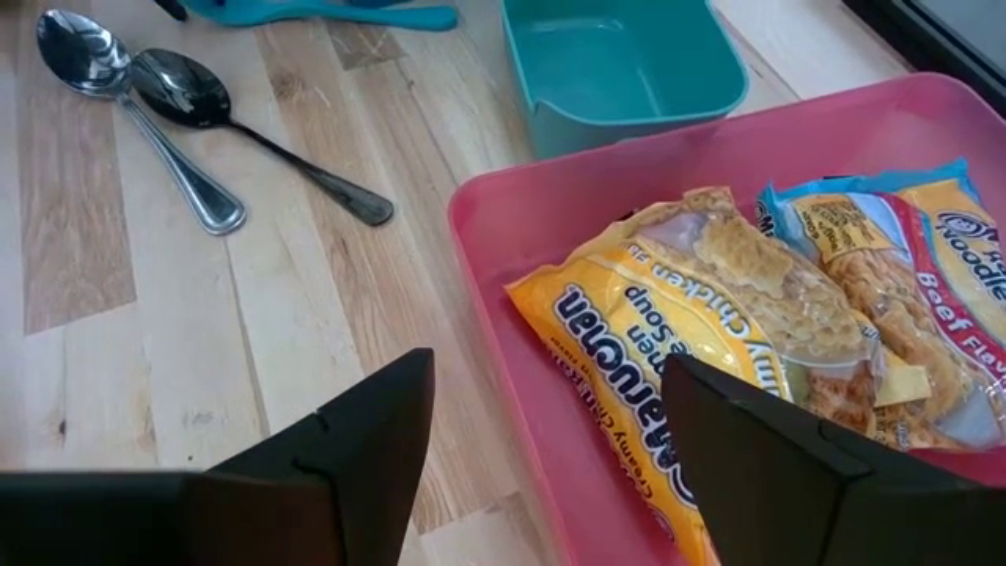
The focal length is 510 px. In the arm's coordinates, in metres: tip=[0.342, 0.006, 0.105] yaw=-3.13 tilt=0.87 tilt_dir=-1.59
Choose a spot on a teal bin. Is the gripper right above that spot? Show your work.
Teal bin: pixel (626, 63)
Going straight down, the gripper lands at: (516, 468)
Error right in the picture: about 0.072 m
Error up in the picture: about 0.246 m
Picture right, in the arm's axes = (cos(yaw), sin(yaw)) = (cos(-3.13), sin(-3.13)) = (-1.000, -0.012)
Picture up, in the arm's axes = (-sin(yaw), cos(yaw)) = (0.012, -1.000)
Move = error right * picture right + error up * picture up = 0.072 * (-1.000, -0.012) + 0.246 * (0.012, -1.000) = (-0.069, -0.247) m
Target = tip + move = (0.342, 0.006) + (-0.069, -0.247) = (0.273, -0.241) m
Length of the move = sqrt((-0.069)^2 + (-0.247)^2) = 0.256 m
Lined up (within 0.02 m)? 0.256 >= 0.02, so no
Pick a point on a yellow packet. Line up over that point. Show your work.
Yellow packet: pixel (679, 285)
Going straight down, the gripper lands at: (516, 468)
Error right in the picture: about 0.065 m
Error up in the picture: about 0.066 m
Picture right, in the arm's axes = (cos(yaw), sin(yaw)) = (cos(-3.13), sin(-3.13)) = (-1.000, -0.012)
Picture up, in the arm's axes = (-sin(yaw), cos(yaw)) = (0.012, -1.000)
Move = error right * picture right + error up * picture up = 0.065 * (-1.000, -0.012) + 0.066 * (0.012, -1.000) = (-0.064, -0.067) m
Target = tip + move = (0.342, 0.006) + (-0.064, -0.067) = (0.278, -0.061) m
Length of the move = sqrt((-0.064)^2 + (-0.067)^2) = 0.093 m
Lined up before the move (within 0.02 m)? 0.093 >= 0.02, so no
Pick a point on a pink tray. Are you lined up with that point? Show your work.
Pink tray: pixel (909, 123)
Going straight down, the gripper lands at: (516, 468)
Error right in the picture: about 0.195 m
Error up in the picture: about 0.159 m
Picture right, in the arm's axes = (cos(yaw), sin(yaw)) = (cos(-3.13), sin(-3.13)) = (-1.000, -0.012)
Picture up, in the arm's axes = (-sin(yaw), cos(yaw)) = (0.012, -1.000)
Move = error right * picture right + error up * picture up = 0.195 * (-1.000, -0.012) + 0.159 * (0.012, -1.000) = (-0.193, -0.161) m
Target = tip + move = (0.342, 0.006) + (-0.193, -0.161) = (0.149, -0.155) m
Length of the move = sqrt((-0.193)^2 + (-0.161)^2) = 0.251 m
Lined up (within 0.02 m)? 0.251 >= 0.02, so no
